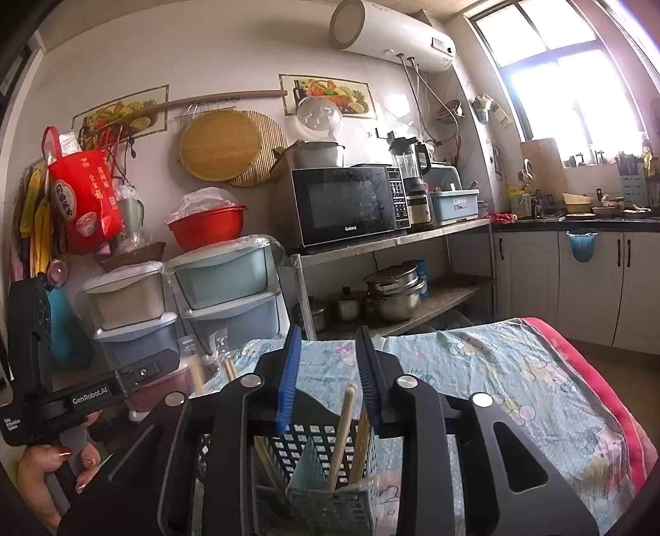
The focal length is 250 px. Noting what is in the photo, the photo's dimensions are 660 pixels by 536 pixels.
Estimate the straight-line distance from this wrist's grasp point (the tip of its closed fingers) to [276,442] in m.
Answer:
0.17

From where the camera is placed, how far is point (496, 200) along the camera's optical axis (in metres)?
1.43

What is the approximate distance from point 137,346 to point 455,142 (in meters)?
2.08

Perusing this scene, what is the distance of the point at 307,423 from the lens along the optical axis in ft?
0.67

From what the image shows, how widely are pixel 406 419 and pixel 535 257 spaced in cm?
145.9

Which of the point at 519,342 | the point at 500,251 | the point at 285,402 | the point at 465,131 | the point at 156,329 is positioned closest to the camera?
the point at 285,402

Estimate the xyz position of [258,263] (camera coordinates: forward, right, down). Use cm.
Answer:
(77.9, -21.8, -2.3)

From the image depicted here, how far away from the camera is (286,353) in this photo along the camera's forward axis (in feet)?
0.32

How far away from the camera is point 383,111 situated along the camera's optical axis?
1341 mm

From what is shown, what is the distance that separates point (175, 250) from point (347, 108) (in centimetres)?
117.9

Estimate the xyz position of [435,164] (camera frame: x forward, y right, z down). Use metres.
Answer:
(1.281, 0.625, -0.616)

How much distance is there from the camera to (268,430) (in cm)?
6.7

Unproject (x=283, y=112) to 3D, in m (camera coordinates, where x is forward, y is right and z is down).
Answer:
(1.087, -0.225, -0.802)

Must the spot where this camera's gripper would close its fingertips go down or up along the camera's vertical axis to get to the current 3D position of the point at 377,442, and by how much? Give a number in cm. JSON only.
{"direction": "down", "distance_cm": 19.4}

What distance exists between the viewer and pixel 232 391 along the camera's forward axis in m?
0.07

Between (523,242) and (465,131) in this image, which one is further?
(465,131)

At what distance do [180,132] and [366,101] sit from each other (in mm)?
1077

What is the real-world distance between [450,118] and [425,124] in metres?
0.20

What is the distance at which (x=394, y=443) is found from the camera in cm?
27.0

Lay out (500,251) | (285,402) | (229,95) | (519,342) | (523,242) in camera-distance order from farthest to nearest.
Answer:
(500,251)
(523,242)
(229,95)
(519,342)
(285,402)

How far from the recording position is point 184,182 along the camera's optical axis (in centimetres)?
92.3

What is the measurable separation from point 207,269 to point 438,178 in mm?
1272

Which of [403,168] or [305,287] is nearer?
[305,287]

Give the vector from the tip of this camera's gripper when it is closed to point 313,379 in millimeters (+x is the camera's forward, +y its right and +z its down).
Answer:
(348, -29, 180)

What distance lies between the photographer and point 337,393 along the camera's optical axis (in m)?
0.41

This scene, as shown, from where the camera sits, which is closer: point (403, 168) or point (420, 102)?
point (403, 168)

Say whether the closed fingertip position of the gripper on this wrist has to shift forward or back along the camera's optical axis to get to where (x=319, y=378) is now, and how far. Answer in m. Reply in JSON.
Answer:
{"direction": "forward", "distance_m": 0.344}
